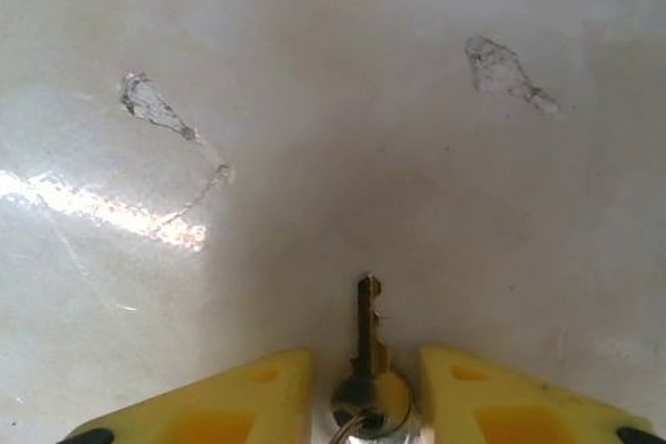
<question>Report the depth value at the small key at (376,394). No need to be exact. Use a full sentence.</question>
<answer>The distance from the camera to the small key at (376,394) is 9 cm.</answer>
